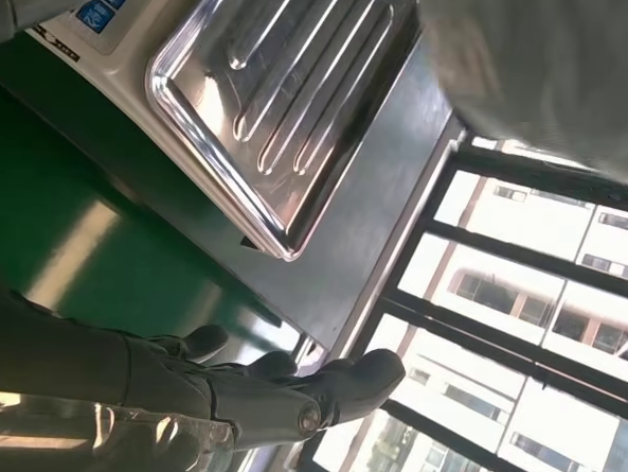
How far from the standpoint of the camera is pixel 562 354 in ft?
8.80

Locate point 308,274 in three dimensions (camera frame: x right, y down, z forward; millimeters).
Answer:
(-8, 51, 609)

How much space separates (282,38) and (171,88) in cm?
11.3

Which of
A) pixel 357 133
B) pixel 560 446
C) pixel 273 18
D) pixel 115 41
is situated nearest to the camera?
pixel 115 41

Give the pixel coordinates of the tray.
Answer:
(293, 92)

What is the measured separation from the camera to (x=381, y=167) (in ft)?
2.33

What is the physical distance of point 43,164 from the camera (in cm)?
29.0

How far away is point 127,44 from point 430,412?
285.8cm

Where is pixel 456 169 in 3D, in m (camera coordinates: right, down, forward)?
(0.975, -0.458, 3.242)

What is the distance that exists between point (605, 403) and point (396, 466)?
1.17 meters

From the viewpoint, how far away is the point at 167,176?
362 millimetres

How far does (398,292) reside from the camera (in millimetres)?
3076

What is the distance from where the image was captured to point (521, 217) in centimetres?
304.8

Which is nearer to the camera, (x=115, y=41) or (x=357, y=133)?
(x=115, y=41)

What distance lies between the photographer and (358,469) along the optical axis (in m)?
2.68

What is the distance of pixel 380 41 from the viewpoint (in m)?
0.44

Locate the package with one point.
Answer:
(590, 71)

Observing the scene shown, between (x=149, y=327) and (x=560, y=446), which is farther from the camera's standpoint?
(x=560, y=446)

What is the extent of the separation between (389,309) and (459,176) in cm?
106.1
